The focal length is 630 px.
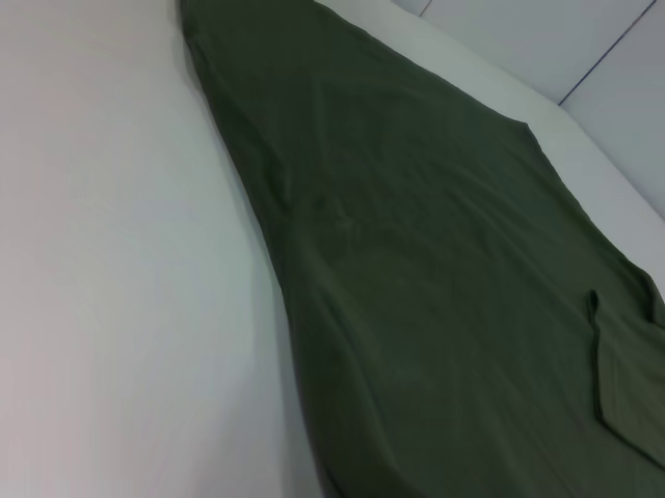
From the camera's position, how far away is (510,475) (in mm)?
296

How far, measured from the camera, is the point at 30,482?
174 millimetres

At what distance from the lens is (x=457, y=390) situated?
12.59 inches

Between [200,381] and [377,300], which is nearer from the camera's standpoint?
[200,381]

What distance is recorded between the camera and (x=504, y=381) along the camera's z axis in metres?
0.356

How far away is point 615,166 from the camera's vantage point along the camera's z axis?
1131 millimetres

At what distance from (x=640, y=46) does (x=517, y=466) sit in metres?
1.072

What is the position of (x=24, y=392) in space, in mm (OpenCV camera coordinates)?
(-90, 42, 191)

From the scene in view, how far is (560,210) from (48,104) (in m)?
0.554

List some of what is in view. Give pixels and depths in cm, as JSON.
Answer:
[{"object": "shirt", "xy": [436, 270], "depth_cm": 40.6}]

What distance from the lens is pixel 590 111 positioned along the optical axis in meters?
1.202

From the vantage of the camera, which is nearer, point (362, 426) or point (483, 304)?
point (362, 426)

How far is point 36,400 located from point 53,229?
7.7 cm

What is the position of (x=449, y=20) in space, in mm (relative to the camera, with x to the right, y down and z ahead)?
(203, -385, 1052)

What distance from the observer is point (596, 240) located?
26.73 inches

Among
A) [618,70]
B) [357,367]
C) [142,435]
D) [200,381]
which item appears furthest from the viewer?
[618,70]

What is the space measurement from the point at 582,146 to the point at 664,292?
43.8cm

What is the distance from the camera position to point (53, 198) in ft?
0.840
